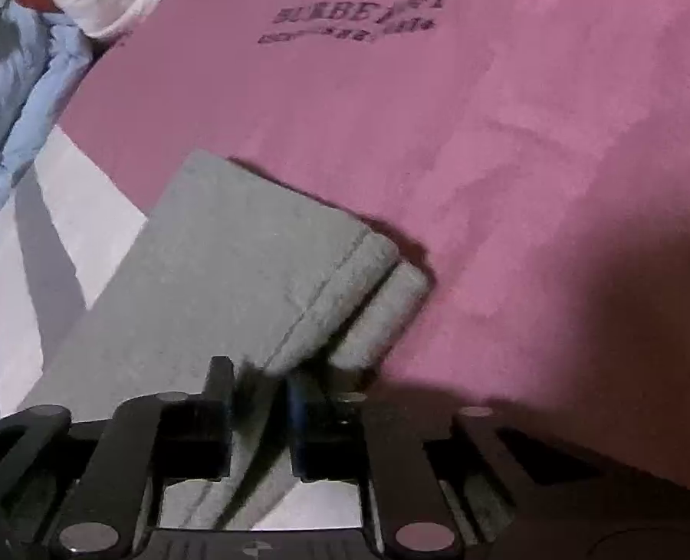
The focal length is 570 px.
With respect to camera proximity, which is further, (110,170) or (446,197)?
(110,170)

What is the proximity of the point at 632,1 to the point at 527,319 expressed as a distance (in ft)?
0.388

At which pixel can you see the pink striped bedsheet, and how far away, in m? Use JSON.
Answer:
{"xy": [641, 318], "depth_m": 0.119}

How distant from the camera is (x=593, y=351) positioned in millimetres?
123

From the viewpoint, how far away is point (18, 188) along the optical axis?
66.1cm

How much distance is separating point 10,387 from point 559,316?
1.137 ft

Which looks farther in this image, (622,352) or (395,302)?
(395,302)

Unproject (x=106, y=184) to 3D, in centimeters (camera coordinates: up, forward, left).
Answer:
(7.2, 40.1, 18.0)

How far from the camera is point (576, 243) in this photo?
0.457 feet

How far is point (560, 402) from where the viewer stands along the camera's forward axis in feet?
0.402

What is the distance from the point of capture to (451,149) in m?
0.186

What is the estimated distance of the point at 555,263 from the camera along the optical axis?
141mm

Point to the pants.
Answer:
(227, 272)

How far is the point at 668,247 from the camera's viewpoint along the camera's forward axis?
12.1cm

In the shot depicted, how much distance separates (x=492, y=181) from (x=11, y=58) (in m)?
0.784

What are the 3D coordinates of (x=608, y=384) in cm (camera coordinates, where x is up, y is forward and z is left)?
(-2.4, 11.7, -6.0)

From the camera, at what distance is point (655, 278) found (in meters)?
0.120

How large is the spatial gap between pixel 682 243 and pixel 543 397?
4.9 cm
